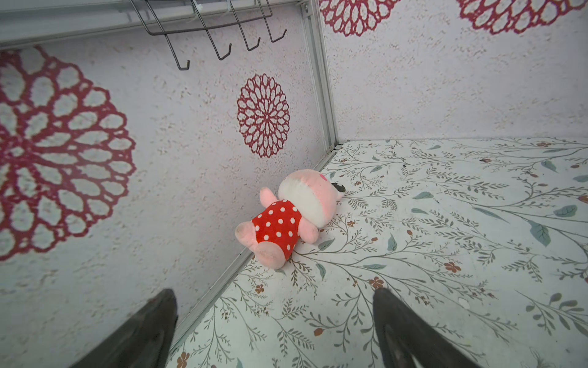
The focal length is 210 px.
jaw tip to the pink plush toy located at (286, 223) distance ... 224 mm.
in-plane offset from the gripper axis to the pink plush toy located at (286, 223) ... Right by 18 mm, down by 108 mm.
